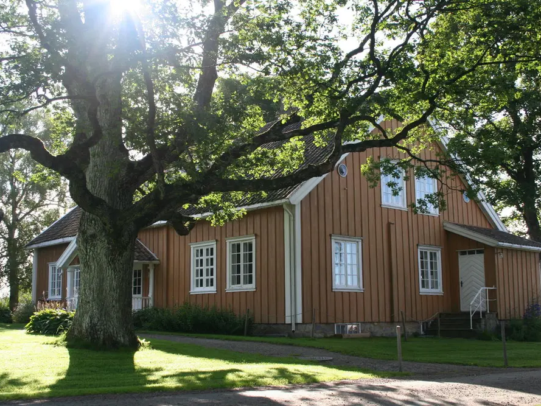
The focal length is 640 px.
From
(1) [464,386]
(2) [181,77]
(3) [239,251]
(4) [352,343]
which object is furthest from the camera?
(3) [239,251]

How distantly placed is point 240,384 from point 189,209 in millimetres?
13504

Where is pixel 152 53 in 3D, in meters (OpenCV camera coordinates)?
(-2.13, -2.68, 11.50)

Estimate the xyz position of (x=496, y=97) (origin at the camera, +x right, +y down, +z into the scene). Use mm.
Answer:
(5304, -2488, 15005)

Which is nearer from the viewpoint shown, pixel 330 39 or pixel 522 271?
pixel 330 39

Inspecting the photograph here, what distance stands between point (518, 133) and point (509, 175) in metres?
3.91

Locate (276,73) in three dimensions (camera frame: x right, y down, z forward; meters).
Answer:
(0.13, -2.80, 13.81)

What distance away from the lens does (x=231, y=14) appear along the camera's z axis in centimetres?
1362

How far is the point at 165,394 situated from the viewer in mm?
8891

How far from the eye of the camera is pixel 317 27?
549 inches

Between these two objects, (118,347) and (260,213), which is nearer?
(118,347)

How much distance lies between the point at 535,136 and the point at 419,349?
1595cm

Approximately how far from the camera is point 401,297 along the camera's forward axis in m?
22.2

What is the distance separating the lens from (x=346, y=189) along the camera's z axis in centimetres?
2105

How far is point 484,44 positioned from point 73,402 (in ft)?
36.6

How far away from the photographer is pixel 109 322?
13.0 m

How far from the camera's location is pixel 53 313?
1839cm

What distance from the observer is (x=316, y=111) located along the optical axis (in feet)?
49.9

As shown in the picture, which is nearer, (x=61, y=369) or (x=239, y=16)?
(x=61, y=369)

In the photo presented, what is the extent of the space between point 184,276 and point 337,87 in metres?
11.1

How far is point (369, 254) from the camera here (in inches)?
844

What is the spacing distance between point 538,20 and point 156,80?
8006 mm

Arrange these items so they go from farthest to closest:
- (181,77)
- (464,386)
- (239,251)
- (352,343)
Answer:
(239,251) → (352,343) → (181,77) → (464,386)
